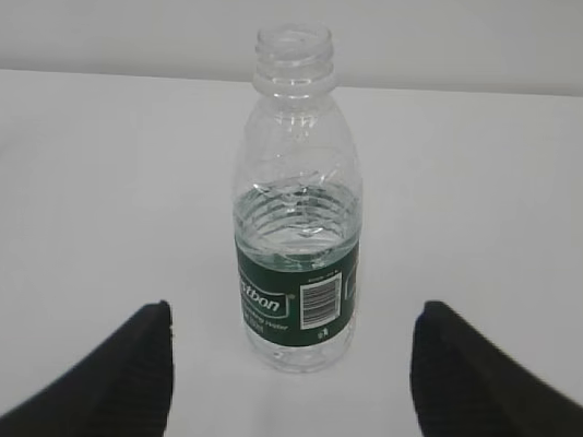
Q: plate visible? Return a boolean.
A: False
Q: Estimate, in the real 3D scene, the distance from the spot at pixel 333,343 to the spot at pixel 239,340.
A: 59 millimetres
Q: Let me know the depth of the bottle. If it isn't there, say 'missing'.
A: 230 millimetres
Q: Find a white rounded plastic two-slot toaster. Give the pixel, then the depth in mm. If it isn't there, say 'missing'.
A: missing
